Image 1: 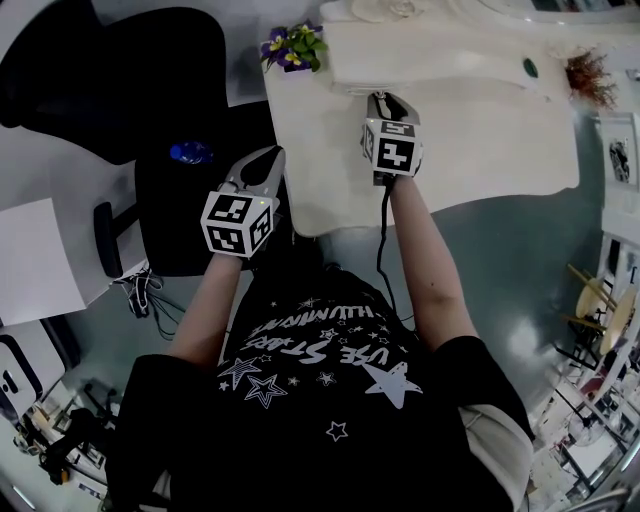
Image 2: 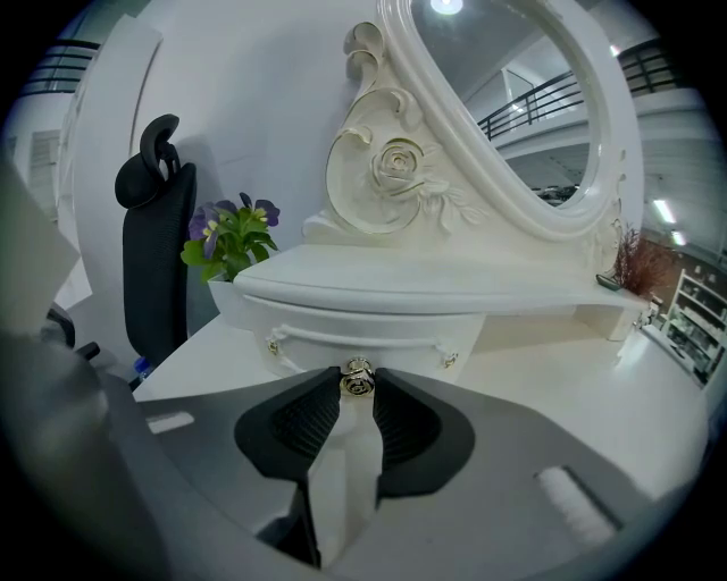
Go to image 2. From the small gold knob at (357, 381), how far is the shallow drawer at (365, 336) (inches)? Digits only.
1.2

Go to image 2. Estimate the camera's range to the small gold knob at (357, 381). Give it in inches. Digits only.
4.1

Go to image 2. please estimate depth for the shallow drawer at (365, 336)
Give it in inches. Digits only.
4.3

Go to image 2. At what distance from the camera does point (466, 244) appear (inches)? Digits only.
8.8

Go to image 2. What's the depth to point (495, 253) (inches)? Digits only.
8.7

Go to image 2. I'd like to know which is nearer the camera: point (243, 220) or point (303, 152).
point (243, 220)

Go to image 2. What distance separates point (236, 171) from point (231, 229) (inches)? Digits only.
8.9

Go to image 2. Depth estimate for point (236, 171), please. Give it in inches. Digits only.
10.7

